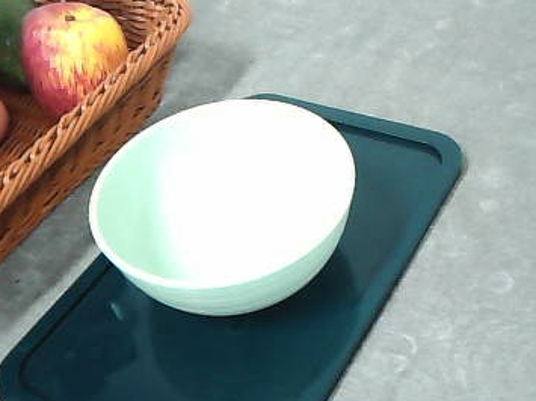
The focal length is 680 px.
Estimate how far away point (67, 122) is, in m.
0.394
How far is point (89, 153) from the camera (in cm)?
43.8
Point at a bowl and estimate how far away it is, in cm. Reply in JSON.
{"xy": [221, 208], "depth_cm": 39.5}
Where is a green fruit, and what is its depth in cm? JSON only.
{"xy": [2, 12], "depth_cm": 47.7}
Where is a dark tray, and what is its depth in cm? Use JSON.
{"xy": [117, 370], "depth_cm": 35.1}
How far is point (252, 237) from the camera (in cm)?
38.5
